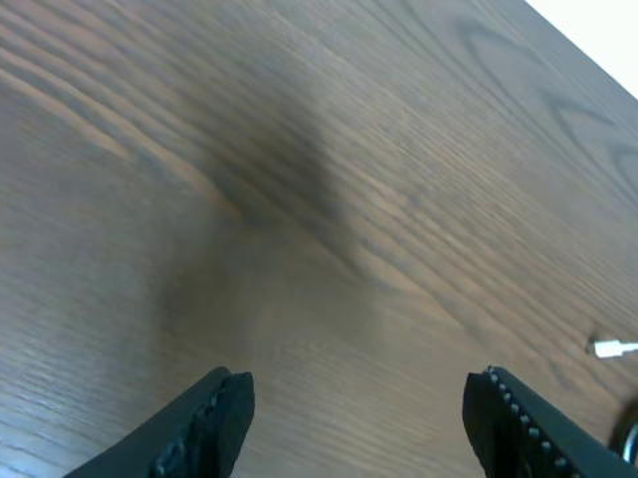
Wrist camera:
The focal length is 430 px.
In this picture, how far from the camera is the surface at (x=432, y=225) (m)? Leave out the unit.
0.289

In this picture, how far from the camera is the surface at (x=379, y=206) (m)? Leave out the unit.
0.276

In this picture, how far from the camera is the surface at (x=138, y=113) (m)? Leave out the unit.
0.234

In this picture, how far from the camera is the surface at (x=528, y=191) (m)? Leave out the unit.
0.333

